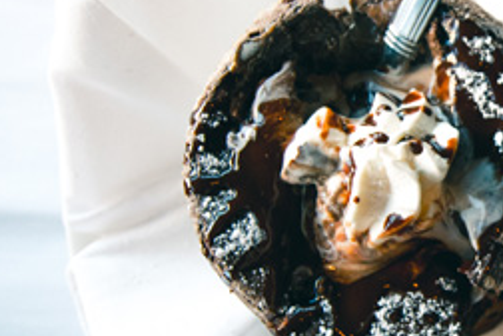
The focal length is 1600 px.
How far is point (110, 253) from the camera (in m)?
0.51
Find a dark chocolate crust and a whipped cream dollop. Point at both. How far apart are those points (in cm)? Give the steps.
Dark chocolate crust: pixel (276, 209), depth: about 47.8 cm
Whipped cream dollop: pixel (374, 177), depth: about 46.0 cm
Gap in the image plane: about 3.2 cm
Depth gap = 47.8 - 46.0 = 1.8 cm
Distance = sqrt(gap in the image plane^2 + depth gap^2) = sqrt(3.2^2 + 1.8^2) = 3.7 cm
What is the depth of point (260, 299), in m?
0.46
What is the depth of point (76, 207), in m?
0.51
